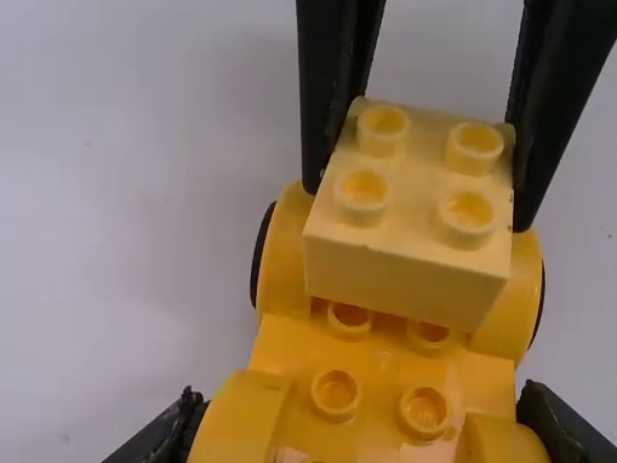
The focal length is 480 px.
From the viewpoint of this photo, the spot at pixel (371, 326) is 0.095 m away.
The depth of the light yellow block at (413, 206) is 0.079 m.
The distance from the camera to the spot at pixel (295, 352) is 0.095 m.
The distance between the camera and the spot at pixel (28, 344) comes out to 0.113 m.
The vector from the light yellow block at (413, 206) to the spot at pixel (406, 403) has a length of 0.036 m.
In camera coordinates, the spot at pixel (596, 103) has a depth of 0.173 m.
